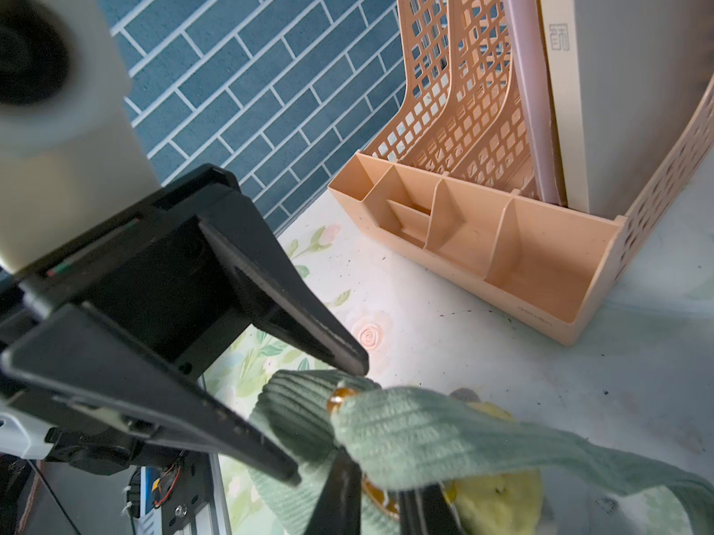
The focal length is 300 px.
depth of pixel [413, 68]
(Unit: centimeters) 42.5
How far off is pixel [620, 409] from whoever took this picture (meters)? 0.222
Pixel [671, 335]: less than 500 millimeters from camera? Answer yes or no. Yes
